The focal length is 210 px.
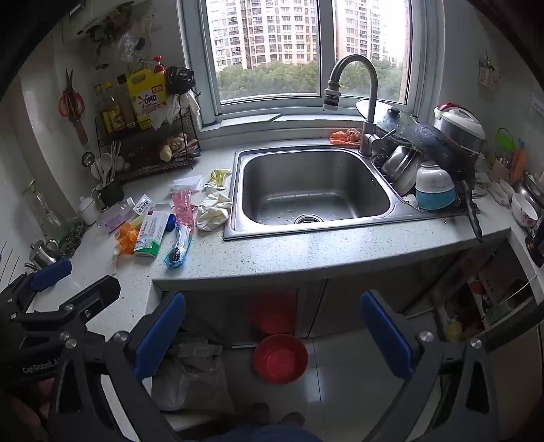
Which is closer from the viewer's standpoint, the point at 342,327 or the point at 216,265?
the point at 216,265

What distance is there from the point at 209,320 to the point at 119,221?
0.412m

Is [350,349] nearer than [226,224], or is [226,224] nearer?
[226,224]

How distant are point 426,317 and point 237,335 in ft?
3.622

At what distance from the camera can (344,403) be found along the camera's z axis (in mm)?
716

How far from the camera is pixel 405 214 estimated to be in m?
0.444

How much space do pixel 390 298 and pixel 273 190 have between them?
610 mm

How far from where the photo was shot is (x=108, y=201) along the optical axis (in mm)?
539

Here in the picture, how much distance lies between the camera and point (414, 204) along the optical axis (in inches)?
18.96

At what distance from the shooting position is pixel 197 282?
377 millimetres

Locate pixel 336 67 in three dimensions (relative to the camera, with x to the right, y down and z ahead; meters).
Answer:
(0.157, -0.408, 0.384)

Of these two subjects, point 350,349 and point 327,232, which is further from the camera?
point 350,349

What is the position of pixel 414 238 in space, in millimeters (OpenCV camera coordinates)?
(315, 17, 391)

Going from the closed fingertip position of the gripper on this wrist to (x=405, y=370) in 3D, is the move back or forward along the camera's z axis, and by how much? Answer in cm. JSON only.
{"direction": "back", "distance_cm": 7.4}

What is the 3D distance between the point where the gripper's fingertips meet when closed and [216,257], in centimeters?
29.5

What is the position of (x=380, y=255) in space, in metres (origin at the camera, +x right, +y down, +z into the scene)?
(0.212, 0.049, 0.373)

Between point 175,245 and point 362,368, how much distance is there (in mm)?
1043

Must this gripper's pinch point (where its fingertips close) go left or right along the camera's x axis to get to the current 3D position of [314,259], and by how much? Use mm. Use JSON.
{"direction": "right", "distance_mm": 75}

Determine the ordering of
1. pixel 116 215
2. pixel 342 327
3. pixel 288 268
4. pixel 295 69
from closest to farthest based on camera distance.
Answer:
pixel 288 268 → pixel 116 215 → pixel 295 69 → pixel 342 327

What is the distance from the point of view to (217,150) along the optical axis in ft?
2.411

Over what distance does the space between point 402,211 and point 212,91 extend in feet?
2.529

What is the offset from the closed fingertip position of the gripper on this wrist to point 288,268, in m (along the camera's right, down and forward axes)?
(0.026, 0.030, 0.245)

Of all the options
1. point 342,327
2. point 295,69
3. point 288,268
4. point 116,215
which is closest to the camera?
point 288,268

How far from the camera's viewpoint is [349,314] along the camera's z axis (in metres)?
0.704

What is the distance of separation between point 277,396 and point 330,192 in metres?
0.982

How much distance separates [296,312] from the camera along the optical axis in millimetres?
595

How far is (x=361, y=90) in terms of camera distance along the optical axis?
2.460 ft
